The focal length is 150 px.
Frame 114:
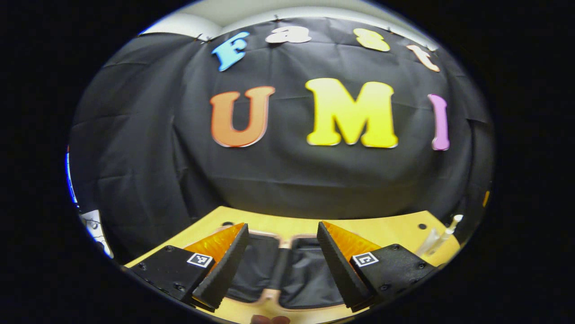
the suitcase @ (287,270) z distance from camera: 231 millimetres
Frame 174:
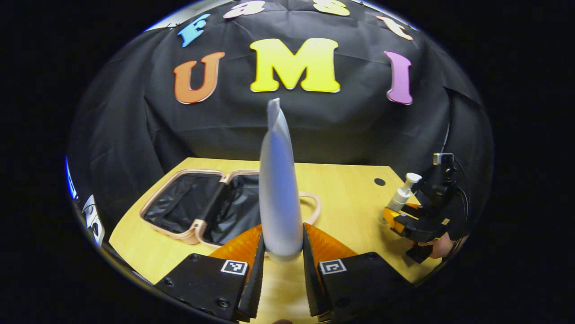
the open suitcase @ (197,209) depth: 315 millimetres
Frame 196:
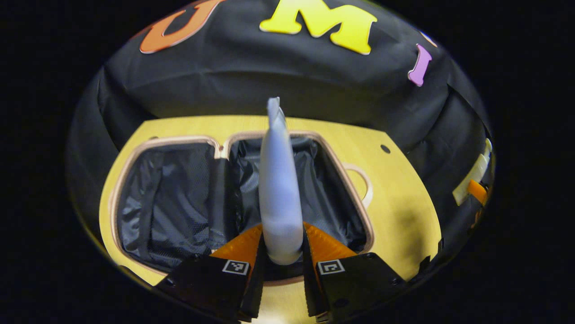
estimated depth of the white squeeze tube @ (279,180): 97 millimetres
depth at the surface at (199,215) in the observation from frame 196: 167 millimetres
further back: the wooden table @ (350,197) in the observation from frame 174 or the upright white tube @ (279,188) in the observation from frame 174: the wooden table
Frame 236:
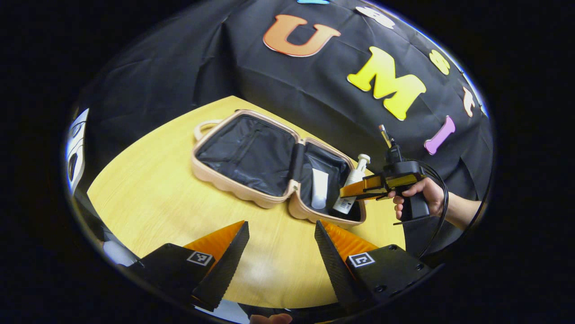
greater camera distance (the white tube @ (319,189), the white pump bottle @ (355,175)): the white tube
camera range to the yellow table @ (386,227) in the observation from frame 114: 414 millimetres
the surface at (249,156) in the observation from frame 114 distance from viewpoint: 548 millimetres
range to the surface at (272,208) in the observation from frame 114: 569 millimetres
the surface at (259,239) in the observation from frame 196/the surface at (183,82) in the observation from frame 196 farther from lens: the surface at (183,82) in the observation from frame 196
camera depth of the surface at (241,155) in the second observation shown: 643 millimetres
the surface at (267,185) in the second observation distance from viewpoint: 96 millimetres
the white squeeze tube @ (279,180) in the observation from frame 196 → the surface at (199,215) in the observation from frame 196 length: 160 millimetres
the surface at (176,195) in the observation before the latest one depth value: 177 millimetres
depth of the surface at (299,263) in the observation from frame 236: 229 millimetres
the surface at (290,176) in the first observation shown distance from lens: 524 millimetres
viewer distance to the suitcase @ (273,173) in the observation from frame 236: 318 millimetres
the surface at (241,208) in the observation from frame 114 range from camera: 606 millimetres
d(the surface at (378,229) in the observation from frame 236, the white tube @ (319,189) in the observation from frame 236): 328 millimetres
